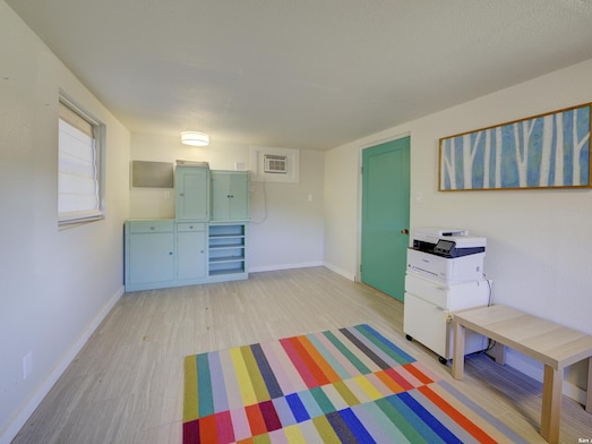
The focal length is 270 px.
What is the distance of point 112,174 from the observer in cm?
312

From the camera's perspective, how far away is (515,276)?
2027mm

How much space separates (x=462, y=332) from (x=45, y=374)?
2775mm

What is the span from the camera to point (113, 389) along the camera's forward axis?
1.79 meters

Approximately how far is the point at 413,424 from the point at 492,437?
0.40 metres

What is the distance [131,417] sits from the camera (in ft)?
5.11

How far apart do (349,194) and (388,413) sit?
10.3ft

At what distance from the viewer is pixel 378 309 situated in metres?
3.07

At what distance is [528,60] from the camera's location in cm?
167

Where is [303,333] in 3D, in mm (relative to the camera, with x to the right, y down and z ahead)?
(80, 1047, 2521)

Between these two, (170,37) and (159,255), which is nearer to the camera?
(170,37)

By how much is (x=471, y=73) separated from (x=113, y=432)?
10.2 ft

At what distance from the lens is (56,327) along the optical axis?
1.90 m

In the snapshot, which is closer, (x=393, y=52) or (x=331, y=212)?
(x=393, y=52)

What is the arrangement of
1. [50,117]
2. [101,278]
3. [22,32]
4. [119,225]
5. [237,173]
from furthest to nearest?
[237,173]
[119,225]
[101,278]
[50,117]
[22,32]

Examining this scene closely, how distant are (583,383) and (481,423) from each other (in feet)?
2.64

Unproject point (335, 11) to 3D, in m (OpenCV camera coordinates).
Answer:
(0.20, -1.04, 1.32)

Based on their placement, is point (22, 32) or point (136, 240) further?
point (136, 240)

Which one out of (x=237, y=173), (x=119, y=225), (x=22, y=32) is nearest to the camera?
(x=22, y=32)

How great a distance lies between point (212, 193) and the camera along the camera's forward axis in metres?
4.06

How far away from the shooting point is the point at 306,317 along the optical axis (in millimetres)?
2863

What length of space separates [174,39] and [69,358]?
2.35 meters

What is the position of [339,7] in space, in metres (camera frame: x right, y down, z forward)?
(0.21, -1.04, 1.29)
